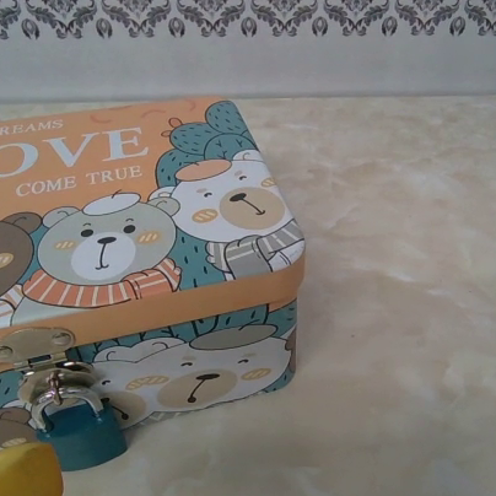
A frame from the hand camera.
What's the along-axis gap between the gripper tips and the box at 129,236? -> 0.081 metres
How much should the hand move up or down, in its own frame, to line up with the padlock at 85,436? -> down 0.046 metres
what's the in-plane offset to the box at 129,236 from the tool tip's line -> left 0.056 metres; up 0.018 metres
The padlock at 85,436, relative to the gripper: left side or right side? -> left
